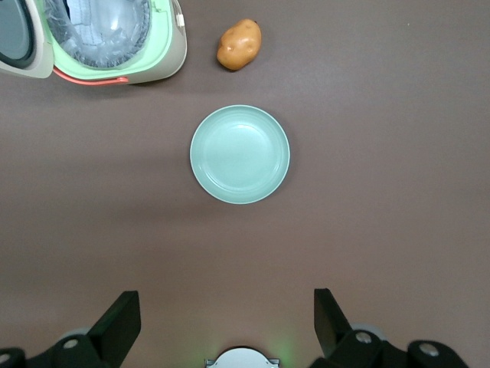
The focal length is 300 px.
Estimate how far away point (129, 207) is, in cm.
62.5
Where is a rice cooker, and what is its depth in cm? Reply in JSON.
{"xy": [96, 42], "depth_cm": 39.7}
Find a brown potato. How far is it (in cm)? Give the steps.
Location: (240, 42)
Edge pixels: (219, 60), (260, 30)
Size in the image = sqrt((260 - 219)**2 + (60 - 30)**2) = 51 px
Physical size ~ 8.8 cm
Distance from the camera = focal length * physical size / size in the image = 300 * 8.8 / 51 = 51.8 cm
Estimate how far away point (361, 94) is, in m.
0.581
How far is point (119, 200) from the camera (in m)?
0.621
